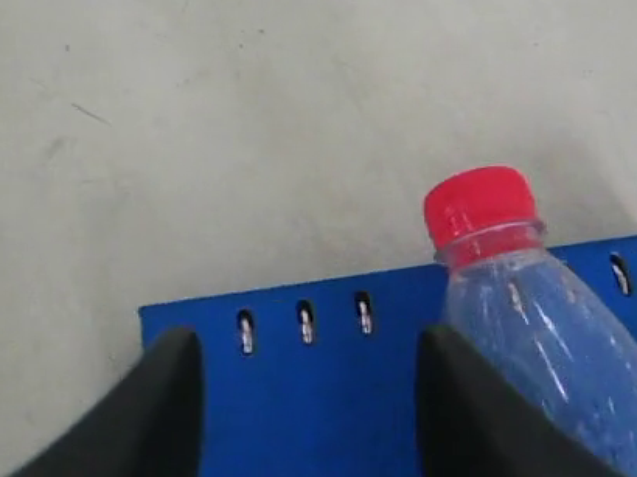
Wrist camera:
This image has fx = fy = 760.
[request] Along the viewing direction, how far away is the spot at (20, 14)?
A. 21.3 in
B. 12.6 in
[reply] B. 12.6 in
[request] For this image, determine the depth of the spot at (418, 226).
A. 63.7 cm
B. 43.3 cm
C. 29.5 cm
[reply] C. 29.5 cm
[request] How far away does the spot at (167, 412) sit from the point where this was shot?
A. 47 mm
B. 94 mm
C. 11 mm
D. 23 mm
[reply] B. 94 mm
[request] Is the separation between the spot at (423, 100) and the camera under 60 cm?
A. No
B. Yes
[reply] B. Yes
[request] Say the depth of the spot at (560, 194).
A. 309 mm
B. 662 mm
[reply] A. 309 mm
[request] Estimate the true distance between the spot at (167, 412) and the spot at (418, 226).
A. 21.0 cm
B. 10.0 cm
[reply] A. 21.0 cm
